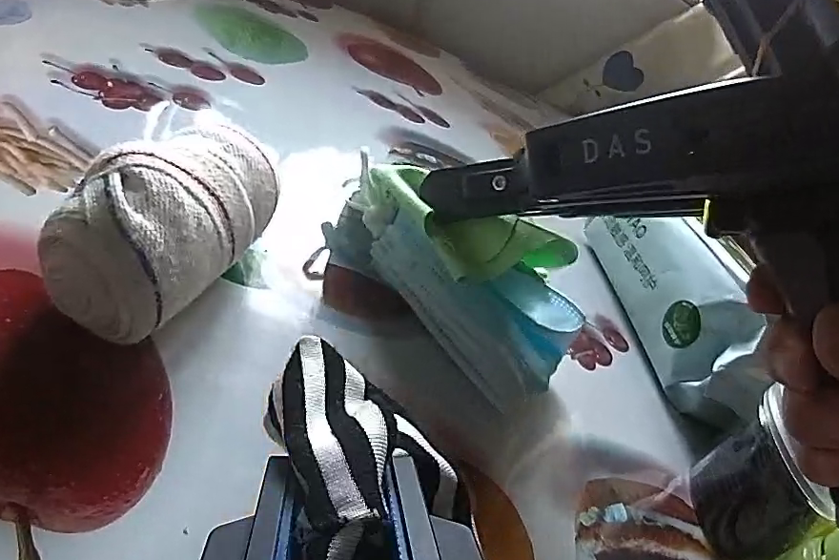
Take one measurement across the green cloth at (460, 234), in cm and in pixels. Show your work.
True span ≈ 6.7 cm
Edge pixels: (365, 188), (533, 269)
Span in the image = √((533 - 365)² + (269 - 188)²) = 187 px
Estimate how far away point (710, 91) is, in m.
0.095
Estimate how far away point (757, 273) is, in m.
0.126
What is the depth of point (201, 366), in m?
0.167
